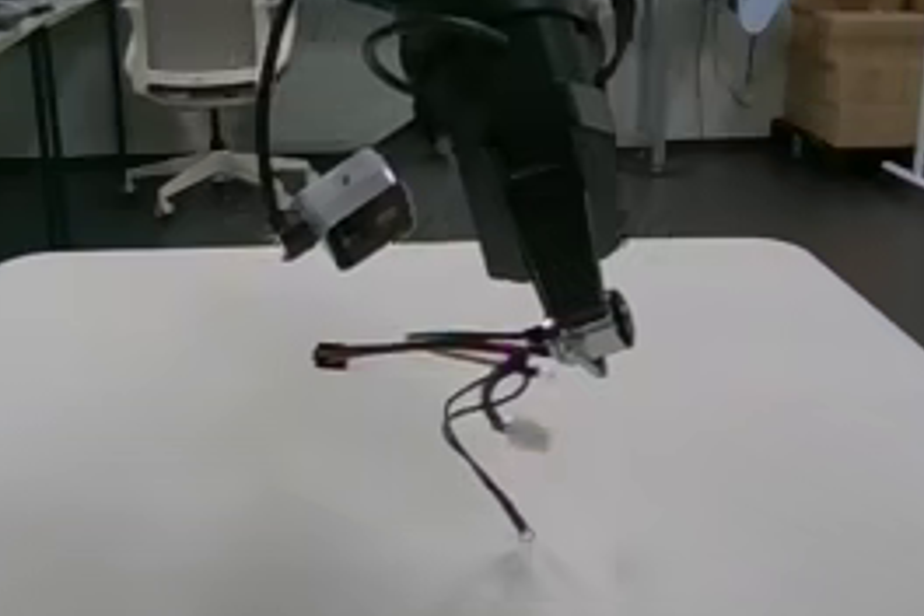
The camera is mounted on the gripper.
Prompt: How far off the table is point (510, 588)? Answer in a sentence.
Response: It's 0.0 centimetres up.

